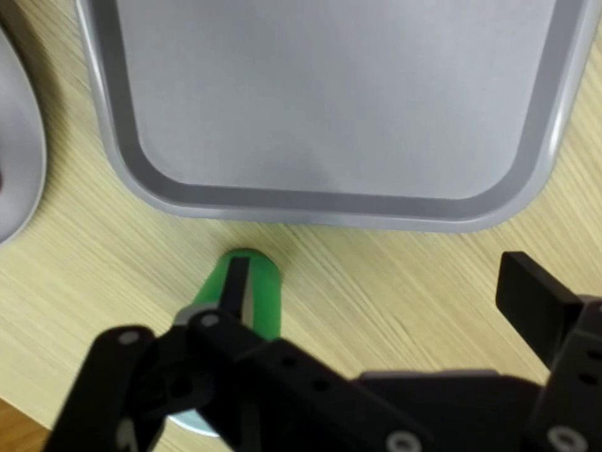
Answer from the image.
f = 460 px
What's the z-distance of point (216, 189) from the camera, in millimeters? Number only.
343

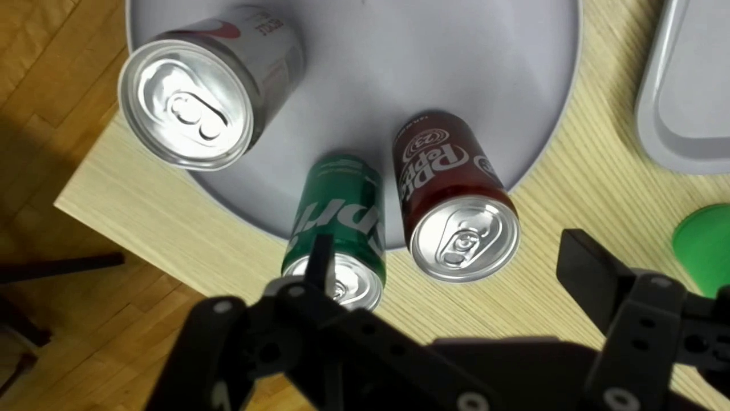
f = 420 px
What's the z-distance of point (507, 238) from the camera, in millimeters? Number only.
192

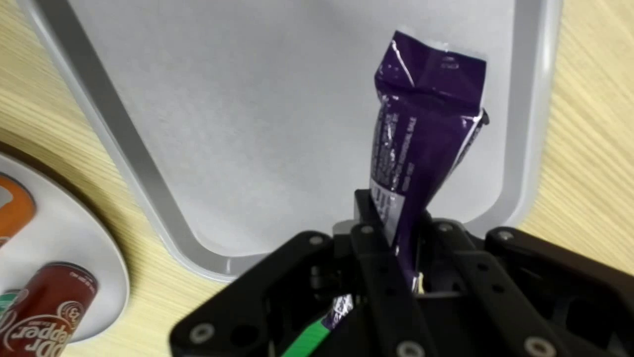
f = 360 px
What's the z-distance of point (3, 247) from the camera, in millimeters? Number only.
337

